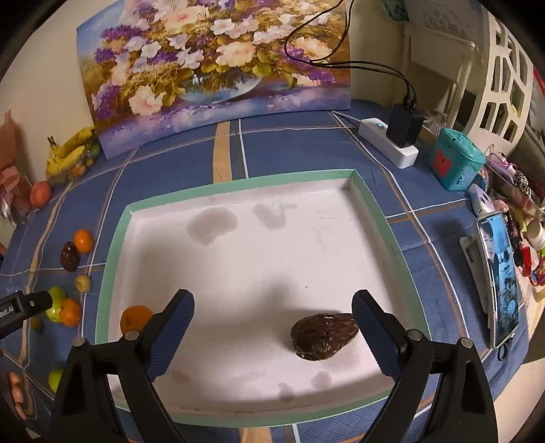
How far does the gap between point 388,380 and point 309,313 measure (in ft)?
0.325

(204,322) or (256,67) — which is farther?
(256,67)

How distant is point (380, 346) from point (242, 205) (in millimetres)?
205

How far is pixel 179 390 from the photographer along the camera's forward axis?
13.1 cm

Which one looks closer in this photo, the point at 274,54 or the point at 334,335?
the point at 334,335

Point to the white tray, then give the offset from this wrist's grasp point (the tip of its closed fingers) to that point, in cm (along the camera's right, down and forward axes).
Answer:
[372, 203], offset (10.6, -6.9, 7.4)

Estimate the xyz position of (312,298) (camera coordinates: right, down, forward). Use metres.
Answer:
(0.036, 0.056, 0.176)

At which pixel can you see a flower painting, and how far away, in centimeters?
(218, 68), 29.9 centimeters

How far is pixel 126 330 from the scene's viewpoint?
133 mm

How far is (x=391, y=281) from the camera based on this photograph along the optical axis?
175 millimetres

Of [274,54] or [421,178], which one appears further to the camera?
[274,54]

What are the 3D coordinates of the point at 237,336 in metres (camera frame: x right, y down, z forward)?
(-0.028, 0.086, 0.160)

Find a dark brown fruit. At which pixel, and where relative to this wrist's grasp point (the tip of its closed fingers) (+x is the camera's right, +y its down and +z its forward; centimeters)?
[323,336], offset (3.5, 3.4, 0.0)

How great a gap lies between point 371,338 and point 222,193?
0.207 metres

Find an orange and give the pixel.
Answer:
[135,319]

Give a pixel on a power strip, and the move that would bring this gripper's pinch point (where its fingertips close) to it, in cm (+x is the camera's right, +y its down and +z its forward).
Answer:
[388,143], offset (18.8, -18.3, 14.7)

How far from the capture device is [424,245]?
0.197 meters

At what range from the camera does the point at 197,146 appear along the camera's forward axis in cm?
32.2

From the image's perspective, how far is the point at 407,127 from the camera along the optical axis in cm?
23.0

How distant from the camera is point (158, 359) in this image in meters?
0.064

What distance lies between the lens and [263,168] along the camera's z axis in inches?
10.74

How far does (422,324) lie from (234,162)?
0.296 m
